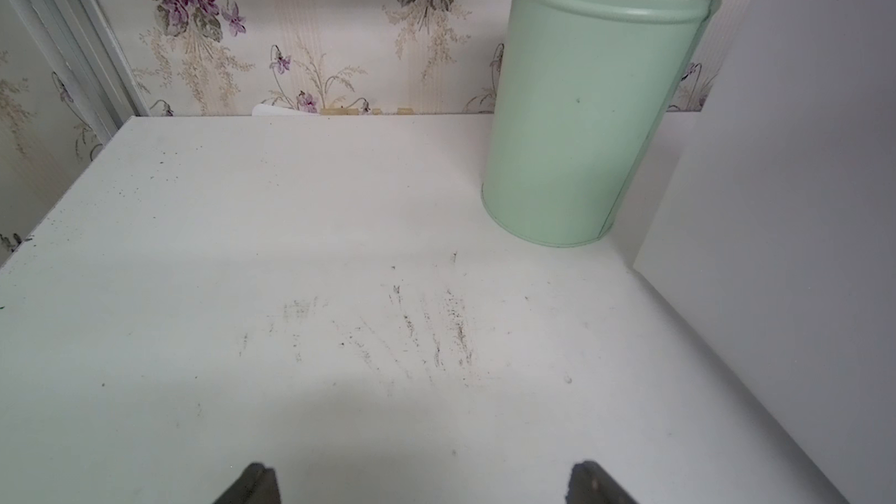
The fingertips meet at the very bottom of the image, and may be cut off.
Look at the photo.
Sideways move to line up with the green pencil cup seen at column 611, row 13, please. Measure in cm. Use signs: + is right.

8.4

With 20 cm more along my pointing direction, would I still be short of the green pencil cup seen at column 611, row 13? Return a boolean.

false

